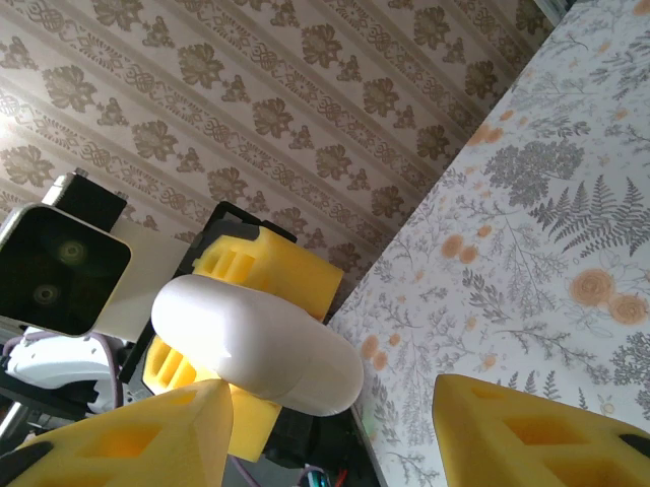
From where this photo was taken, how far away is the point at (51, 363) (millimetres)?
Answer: About 361 millimetres
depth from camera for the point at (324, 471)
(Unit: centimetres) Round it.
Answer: About 53 centimetres
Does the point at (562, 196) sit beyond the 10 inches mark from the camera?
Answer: Yes
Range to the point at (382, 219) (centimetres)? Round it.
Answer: About 80 centimetres
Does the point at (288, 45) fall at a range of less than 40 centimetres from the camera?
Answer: No
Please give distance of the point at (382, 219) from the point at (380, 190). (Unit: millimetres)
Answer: About 62 millimetres
